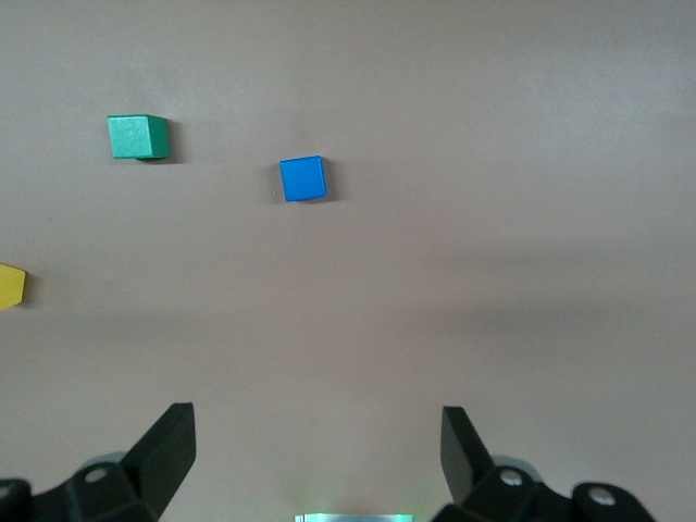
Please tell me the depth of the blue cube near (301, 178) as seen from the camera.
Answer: ~50.5cm
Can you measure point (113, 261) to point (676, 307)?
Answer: ~79.6cm
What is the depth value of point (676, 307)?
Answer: ~59.5cm
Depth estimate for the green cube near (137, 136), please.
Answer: ~49.4cm
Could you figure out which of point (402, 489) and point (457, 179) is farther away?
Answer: point (402, 489)
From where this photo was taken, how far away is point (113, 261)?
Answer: ~57.7cm
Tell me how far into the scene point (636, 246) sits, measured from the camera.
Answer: ~57.5cm
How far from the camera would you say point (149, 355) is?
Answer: ~60.7cm
